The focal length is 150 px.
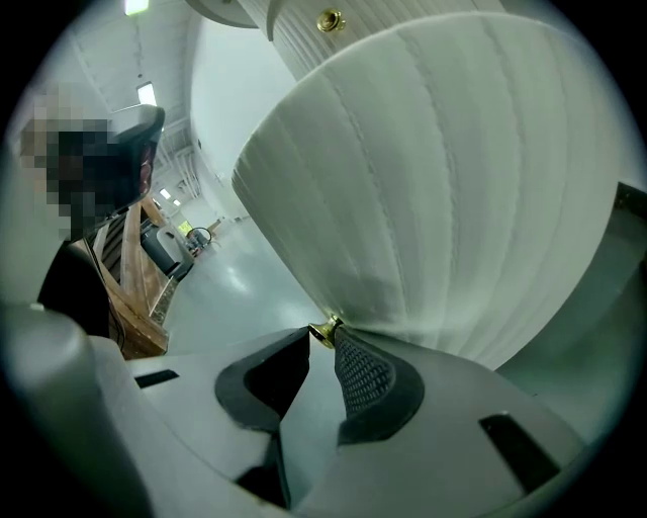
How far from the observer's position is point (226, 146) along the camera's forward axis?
53.22 inches

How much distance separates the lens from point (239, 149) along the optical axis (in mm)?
1246

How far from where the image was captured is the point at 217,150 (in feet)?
5.160

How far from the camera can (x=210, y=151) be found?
5.772 feet
